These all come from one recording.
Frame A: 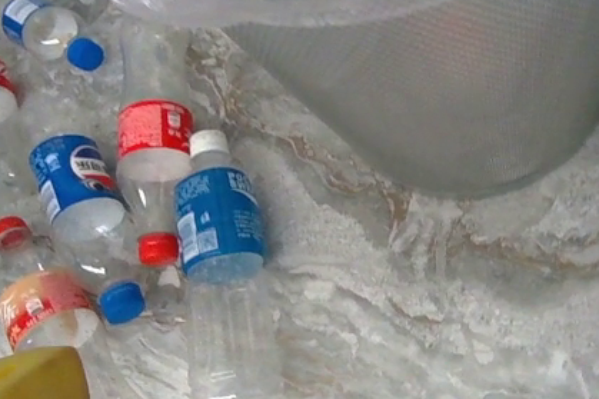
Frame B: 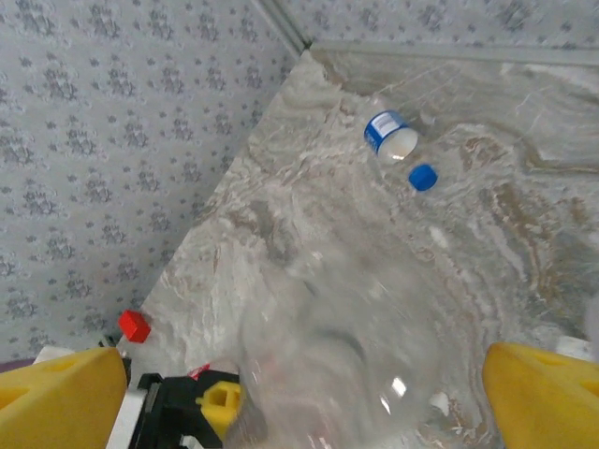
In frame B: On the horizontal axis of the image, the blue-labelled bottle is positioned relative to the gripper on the right.
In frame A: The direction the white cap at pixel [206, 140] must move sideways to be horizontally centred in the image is right.
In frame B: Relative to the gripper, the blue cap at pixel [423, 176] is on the right.
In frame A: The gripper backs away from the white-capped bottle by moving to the right.
